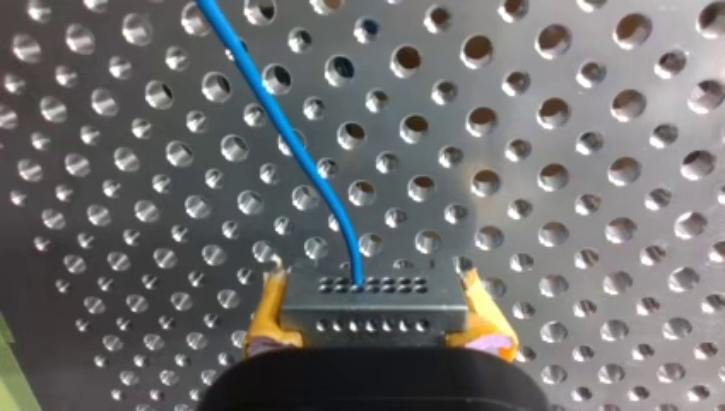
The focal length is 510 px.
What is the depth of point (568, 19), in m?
0.138
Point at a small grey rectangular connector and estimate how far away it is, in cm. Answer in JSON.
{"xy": [399, 312], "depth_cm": 11.2}
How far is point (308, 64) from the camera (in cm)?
15.4
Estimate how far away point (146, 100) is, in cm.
16.8
